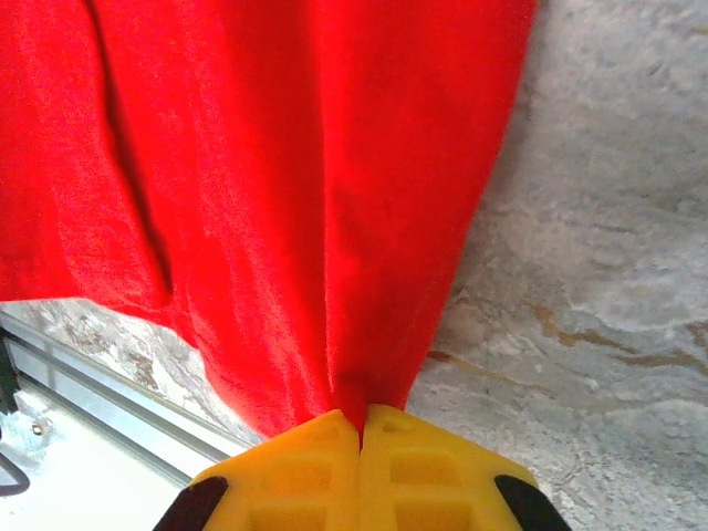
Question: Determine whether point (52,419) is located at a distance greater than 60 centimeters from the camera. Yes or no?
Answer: No.

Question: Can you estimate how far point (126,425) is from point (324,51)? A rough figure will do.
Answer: Close to 21 centimeters.

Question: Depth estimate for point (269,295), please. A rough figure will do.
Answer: Maybe 12 centimeters.

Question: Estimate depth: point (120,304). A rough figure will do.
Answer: 17 centimeters from the camera.

